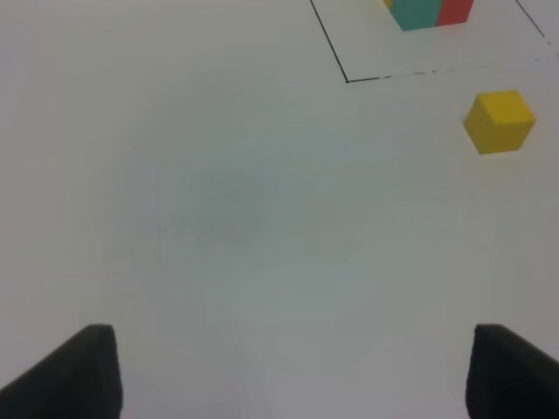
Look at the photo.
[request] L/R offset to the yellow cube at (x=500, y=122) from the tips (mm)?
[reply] 184 mm to the right
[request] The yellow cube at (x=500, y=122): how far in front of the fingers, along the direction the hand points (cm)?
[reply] 34.9 cm
